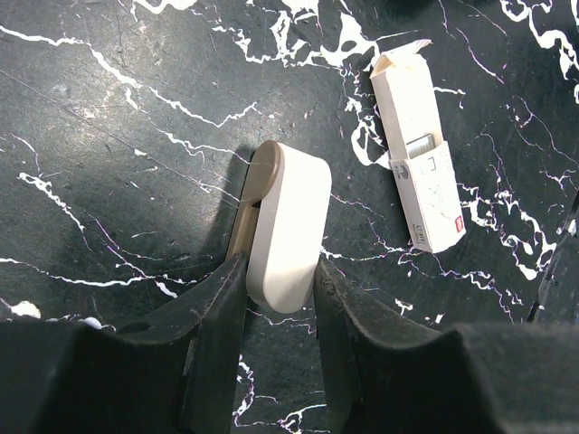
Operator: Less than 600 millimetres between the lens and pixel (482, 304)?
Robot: Yes.
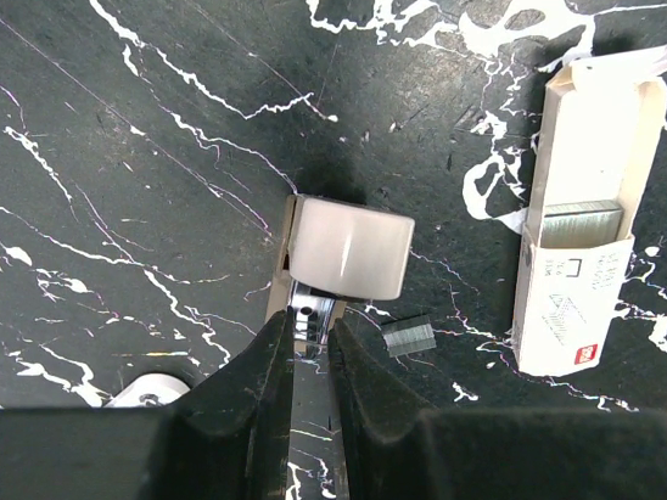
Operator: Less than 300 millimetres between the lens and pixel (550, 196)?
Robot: Yes.
